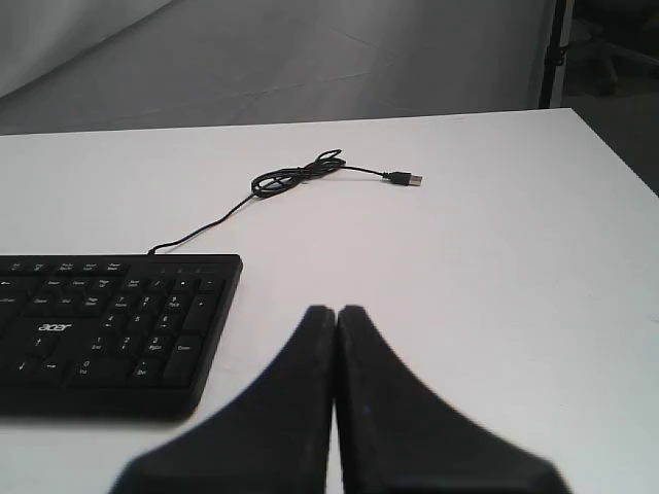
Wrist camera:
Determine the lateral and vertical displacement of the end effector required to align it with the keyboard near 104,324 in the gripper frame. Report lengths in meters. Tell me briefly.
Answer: Go 0.142 meters left and 0.098 meters down.
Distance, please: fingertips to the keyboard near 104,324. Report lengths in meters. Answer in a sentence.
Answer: From the fingertips, the distance to the keyboard near 104,324 comes to 0.251 meters.
